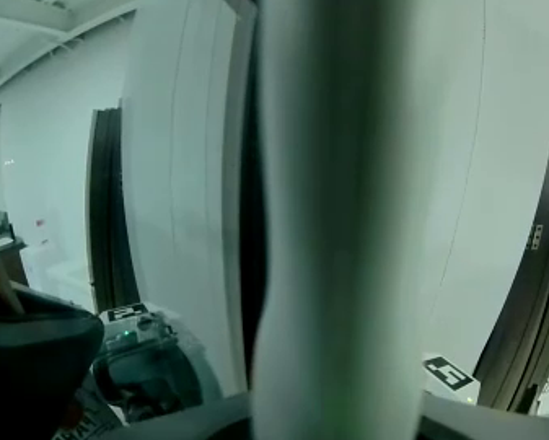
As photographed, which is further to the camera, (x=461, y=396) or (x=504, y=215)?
(x=504, y=215)

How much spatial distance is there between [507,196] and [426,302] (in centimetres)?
20.8

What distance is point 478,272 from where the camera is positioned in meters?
0.30

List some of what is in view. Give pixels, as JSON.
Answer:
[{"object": "squeegee", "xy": [357, 176]}]

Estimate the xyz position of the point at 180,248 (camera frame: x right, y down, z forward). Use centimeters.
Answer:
(-16.0, 4.5, 42.0)

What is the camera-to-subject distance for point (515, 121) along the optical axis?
244 mm

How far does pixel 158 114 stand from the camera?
15.38 inches

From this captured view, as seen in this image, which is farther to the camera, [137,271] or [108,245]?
[108,245]

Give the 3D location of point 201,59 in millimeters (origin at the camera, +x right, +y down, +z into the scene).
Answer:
(-108, -224, 330)

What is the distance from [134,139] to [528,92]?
62.9cm

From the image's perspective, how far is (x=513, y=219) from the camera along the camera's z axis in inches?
10.56

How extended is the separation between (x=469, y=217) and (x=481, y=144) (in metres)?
0.11

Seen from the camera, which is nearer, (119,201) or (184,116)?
(184,116)

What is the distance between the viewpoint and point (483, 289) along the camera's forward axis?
0.30 metres

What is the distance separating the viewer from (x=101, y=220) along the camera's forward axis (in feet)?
2.52

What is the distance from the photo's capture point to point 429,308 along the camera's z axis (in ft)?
1.06

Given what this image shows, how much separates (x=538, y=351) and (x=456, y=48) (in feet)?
2.90

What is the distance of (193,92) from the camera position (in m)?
0.35
